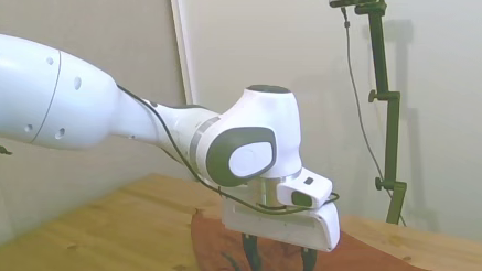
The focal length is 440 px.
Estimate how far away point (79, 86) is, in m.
0.457
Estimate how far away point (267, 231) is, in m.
0.712
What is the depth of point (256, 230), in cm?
72.3
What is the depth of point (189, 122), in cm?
64.7
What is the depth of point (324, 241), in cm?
65.9
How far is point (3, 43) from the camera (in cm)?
43.4
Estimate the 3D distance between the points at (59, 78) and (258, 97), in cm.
27.5
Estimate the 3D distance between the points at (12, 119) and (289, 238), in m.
0.448
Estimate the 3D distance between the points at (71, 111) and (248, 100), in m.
0.258
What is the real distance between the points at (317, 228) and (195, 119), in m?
0.246
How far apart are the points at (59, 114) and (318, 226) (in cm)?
41.1
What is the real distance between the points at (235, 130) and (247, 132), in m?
0.017
